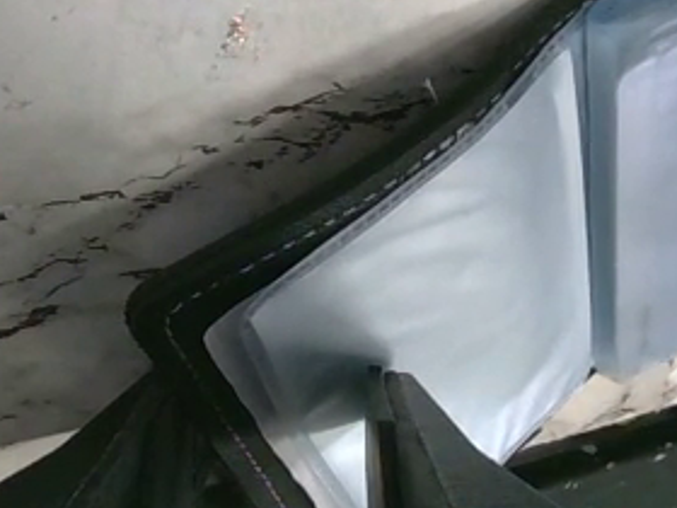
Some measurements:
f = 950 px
The spot at pixel (508,211) is how far from the camera? Roughly is fine. Say it as you would aloud.
Answer:
fourteen centimetres
The spot at pixel (656,204) is how far from the camera? Roughly is fine. Say it as you would aloud.
Answer:
fifteen centimetres
Please determine whether the spot at pixel (76,37) is closer to the camera than the spot at pixel (615,97). Return a boolean.
Answer:
true
